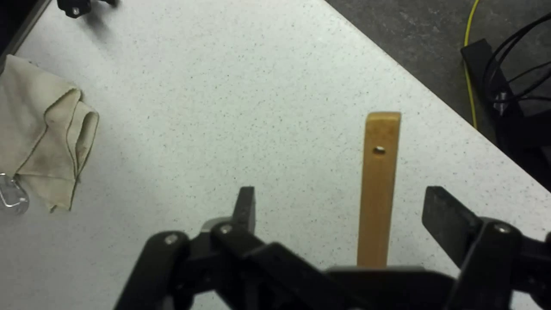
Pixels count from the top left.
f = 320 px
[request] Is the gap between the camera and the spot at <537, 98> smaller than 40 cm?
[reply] no
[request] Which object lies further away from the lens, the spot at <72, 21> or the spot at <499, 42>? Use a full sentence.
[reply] Ranking the spot at <72, 21> and the spot at <499, 42> by depth, the farther comes out as the spot at <499, 42>.
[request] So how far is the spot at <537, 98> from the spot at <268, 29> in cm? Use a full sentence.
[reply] The distance from the spot at <537, 98> to the spot at <268, 29> is 90.1 cm.
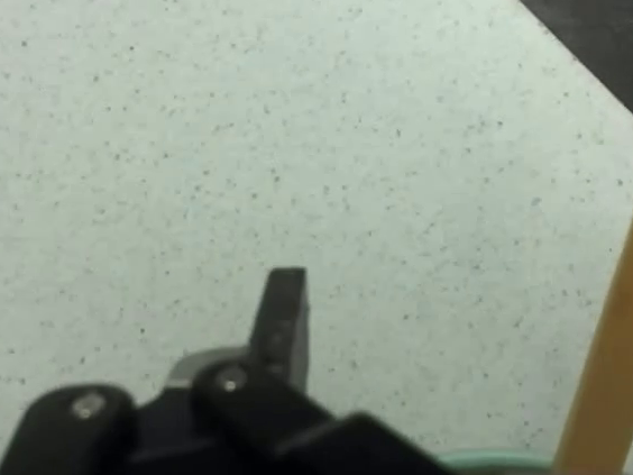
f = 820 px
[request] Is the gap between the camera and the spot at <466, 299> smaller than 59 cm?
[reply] yes
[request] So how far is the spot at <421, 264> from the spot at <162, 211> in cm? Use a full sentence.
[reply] The distance from the spot at <421, 264> to the spot at <162, 211> is 10.0 cm.
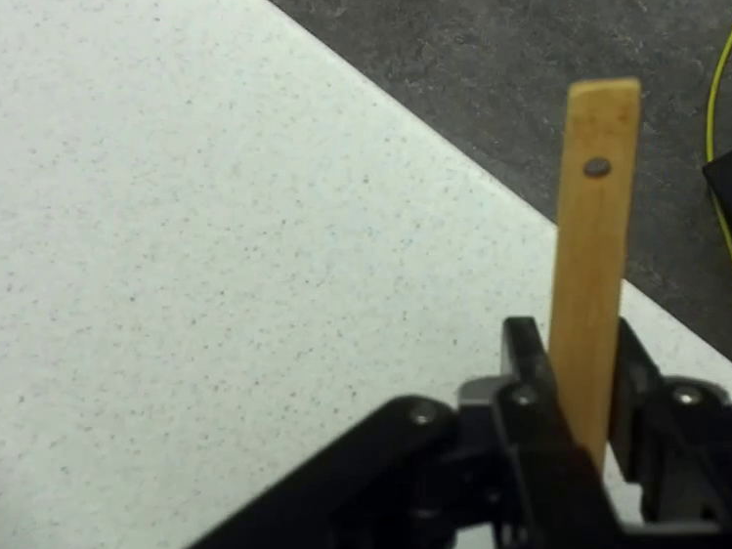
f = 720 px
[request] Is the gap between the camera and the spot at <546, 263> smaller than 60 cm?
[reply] yes
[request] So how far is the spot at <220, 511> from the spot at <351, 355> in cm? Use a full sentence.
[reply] The distance from the spot at <220, 511> to the spot at <351, 355> is 8.7 cm.
